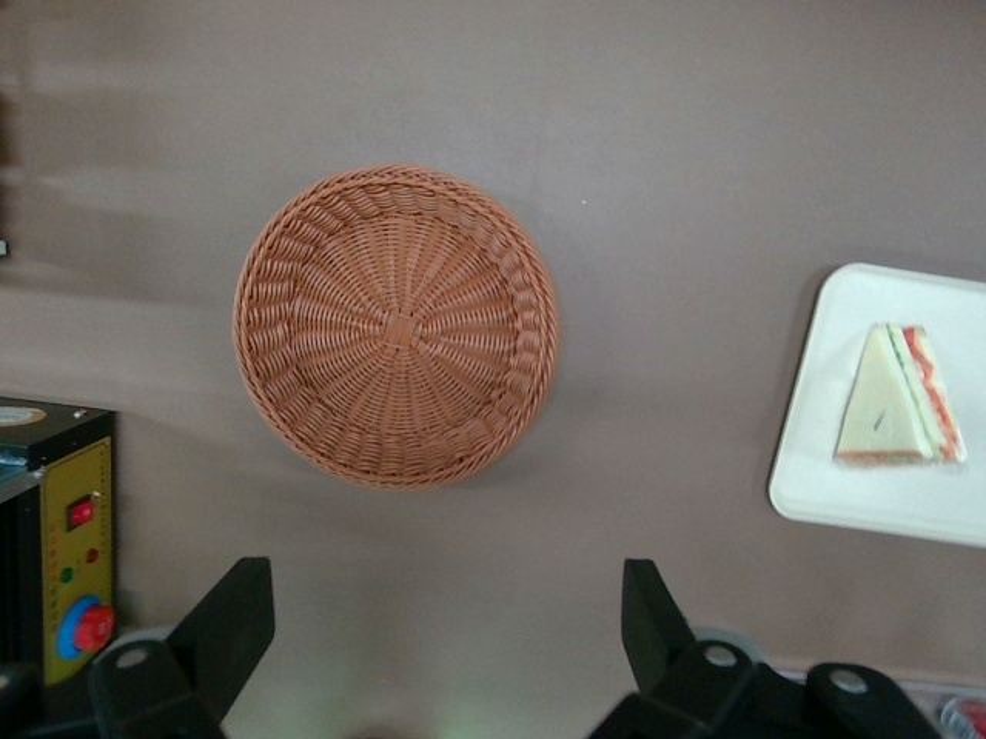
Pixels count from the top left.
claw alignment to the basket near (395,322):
8 centimetres left, then 4 centimetres up
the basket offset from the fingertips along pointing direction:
43 centimetres
